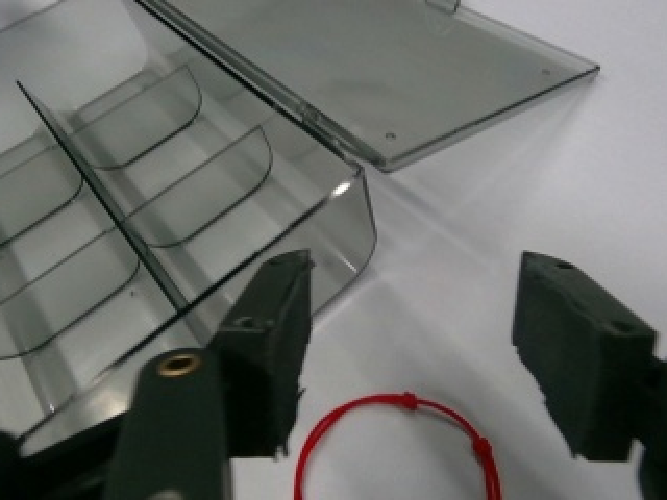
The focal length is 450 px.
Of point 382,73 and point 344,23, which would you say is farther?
point 344,23

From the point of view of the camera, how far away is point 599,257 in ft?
0.457

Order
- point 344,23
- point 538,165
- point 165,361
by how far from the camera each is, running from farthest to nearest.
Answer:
point 344,23, point 538,165, point 165,361

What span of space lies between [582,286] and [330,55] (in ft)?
0.612

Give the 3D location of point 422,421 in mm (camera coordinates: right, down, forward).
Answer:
(25, 48, 126)

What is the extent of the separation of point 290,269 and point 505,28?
0.610ft

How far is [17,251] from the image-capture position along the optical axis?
19.6cm

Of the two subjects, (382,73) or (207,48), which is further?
(382,73)

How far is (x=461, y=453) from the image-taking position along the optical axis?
0.391ft

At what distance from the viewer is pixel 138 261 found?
177 mm

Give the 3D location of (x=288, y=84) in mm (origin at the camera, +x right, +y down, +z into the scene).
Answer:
(-21, -80, 219)

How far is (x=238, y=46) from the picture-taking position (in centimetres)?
24.5

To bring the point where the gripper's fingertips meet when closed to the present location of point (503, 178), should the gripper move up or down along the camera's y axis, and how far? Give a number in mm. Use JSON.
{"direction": "up", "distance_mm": 33}

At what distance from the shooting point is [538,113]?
0.177 m

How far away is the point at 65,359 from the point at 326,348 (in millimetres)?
93

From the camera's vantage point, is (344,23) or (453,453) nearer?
(453,453)

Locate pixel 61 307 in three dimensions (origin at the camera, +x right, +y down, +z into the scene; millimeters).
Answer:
(-100, 21, 176)

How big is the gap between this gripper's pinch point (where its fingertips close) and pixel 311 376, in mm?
50

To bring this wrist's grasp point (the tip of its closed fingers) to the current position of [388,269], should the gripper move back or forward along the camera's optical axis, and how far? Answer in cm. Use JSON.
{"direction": "forward", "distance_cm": 4.3}

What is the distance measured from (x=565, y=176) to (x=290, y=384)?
131mm

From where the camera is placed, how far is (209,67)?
0.614ft

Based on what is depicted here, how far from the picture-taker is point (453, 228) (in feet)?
0.515

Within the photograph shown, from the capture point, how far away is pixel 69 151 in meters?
0.191

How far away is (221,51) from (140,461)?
146mm

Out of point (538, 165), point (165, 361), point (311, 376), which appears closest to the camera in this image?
point (165, 361)

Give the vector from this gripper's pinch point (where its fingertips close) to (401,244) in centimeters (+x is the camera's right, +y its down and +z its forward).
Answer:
(0.6, -0.8, 4.7)

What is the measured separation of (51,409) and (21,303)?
0.159 ft
